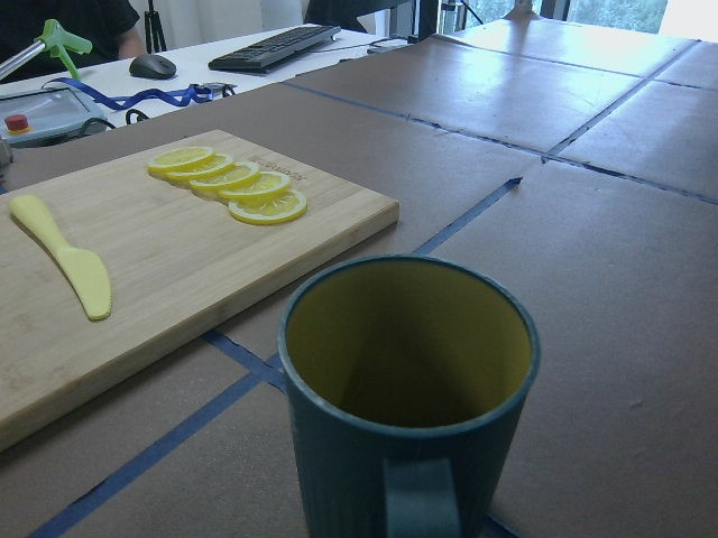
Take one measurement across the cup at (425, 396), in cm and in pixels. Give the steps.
Actual size ≈ 6.7 cm
Edge pixels: (288, 396), (525, 396)
Apparent size = 525 - 288 = 237 px
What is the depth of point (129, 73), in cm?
115.5
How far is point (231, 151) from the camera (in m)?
0.492
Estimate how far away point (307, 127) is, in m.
0.599
